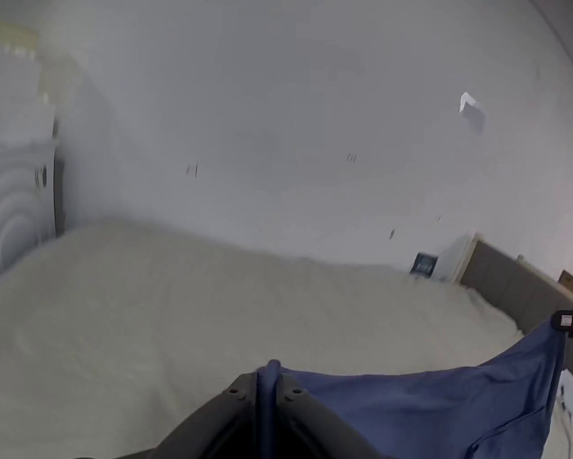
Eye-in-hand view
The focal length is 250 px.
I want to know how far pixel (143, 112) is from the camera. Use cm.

approx. 86.8 cm

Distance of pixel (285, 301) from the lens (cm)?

approx. 70.9 cm

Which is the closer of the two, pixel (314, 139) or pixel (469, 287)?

pixel (314, 139)

